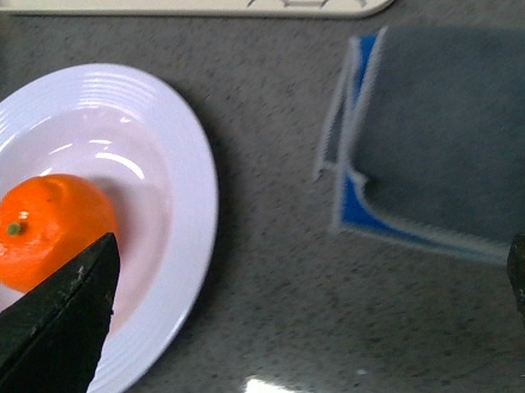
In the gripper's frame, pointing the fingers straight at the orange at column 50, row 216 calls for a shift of 130 mm to the left and 101 mm down.
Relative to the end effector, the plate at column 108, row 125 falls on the left.
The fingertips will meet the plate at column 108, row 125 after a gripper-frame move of 121 mm to the left, 89 mm down and 219 mm forward.
